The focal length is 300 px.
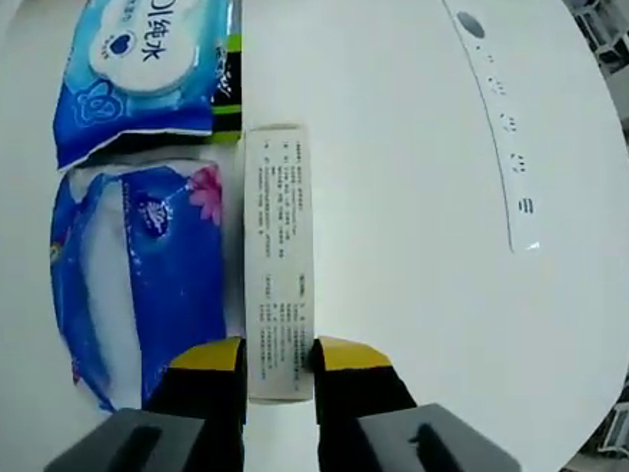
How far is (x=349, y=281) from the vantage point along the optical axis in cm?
19.0

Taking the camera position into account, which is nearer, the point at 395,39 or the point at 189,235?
the point at 189,235

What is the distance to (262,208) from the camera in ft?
0.381

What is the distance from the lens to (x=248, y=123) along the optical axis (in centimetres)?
18.1

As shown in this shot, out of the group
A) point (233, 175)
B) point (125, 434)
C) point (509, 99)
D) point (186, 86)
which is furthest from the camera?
point (509, 99)

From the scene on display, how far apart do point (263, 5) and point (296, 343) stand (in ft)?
0.804

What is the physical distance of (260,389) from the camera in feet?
0.358

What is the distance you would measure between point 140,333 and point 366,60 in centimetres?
23.6

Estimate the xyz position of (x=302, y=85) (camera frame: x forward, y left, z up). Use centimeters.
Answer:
(19.2, 0.7, 10.5)

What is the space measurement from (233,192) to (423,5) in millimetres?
282

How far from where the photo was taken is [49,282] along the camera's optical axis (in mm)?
140

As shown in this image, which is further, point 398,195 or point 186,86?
point 398,195

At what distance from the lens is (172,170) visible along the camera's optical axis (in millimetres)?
122

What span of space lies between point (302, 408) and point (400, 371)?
7.3 cm

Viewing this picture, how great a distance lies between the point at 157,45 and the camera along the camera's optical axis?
13.1cm

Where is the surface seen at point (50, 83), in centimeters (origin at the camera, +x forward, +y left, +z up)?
(14.3, 20.3, 11.5)

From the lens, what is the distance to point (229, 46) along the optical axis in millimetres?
179

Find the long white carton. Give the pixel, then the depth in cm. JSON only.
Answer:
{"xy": [279, 249], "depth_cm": 11.5}
